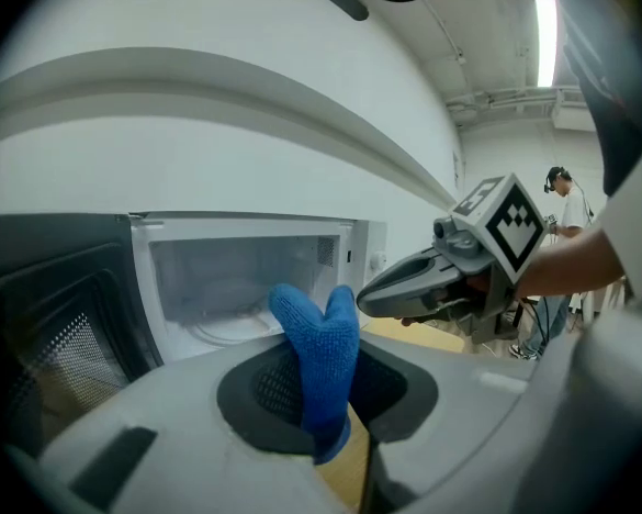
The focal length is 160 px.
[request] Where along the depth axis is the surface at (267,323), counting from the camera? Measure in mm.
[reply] 306 mm
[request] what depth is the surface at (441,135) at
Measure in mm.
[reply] 1353 mm
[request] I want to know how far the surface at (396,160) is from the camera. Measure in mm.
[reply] 998 mm
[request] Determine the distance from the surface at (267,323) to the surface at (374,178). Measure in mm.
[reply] 983 mm
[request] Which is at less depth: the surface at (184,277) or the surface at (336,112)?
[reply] the surface at (184,277)
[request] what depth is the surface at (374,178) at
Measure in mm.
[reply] 933 mm
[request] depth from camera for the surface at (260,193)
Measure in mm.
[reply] 564 mm
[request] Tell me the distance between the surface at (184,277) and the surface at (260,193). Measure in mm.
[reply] 375 mm
